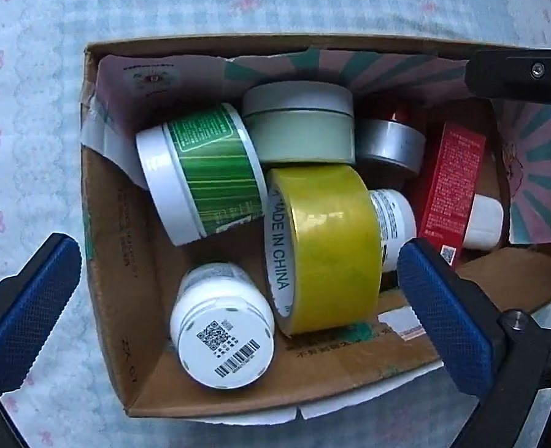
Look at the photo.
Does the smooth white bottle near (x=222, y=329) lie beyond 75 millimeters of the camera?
yes
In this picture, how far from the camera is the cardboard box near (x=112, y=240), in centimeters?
around 15.7 centimeters
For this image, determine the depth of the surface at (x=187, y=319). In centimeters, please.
around 14.0 centimeters
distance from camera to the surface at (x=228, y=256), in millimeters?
around 238 millimeters
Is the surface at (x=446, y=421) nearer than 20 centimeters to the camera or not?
no
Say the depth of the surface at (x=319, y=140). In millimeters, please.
around 188 millimeters
